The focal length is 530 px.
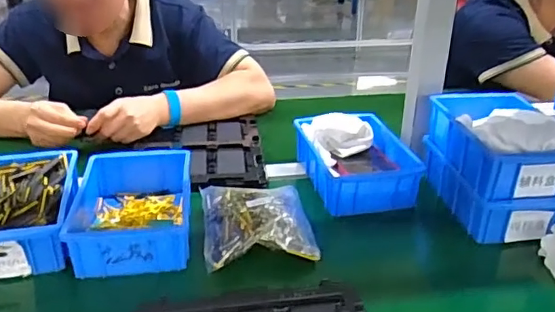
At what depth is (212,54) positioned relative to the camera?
103.5 cm

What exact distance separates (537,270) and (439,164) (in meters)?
0.196

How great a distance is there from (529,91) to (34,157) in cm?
92.8

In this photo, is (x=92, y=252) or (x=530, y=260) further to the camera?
(x=530, y=260)

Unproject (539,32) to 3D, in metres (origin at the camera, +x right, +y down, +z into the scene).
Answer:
(0.550, -0.259, 1.121)

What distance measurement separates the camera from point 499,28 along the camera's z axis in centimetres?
111.3

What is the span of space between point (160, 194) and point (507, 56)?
78.1 cm

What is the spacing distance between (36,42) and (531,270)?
0.933 meters

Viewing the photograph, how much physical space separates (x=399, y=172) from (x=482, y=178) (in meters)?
0.112

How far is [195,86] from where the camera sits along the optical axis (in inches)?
40.77

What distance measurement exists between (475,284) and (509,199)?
134 millimetres

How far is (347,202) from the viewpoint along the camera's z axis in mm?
704

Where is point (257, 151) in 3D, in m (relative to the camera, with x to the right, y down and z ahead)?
(-0.033, -0.007, 0.890)

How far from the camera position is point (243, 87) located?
1.005m

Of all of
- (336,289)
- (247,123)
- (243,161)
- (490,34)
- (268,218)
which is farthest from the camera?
(490,34)

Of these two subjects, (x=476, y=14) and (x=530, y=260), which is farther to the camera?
(x=476, y=14)

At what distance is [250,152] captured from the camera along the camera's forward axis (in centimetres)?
88.0

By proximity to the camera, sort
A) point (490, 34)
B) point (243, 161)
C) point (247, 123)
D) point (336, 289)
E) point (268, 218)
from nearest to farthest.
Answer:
point (336, 289) < point (268, 218) < point (243, 161) < point (247, 123) < point (490, 34)

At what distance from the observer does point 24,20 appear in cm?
102.0

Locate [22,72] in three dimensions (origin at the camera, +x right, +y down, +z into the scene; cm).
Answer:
(-50.1, -16.3, 104.5)

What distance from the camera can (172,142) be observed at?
961mm

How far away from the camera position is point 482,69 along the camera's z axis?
113.6 centimetres

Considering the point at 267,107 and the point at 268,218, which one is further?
the point at 267,107
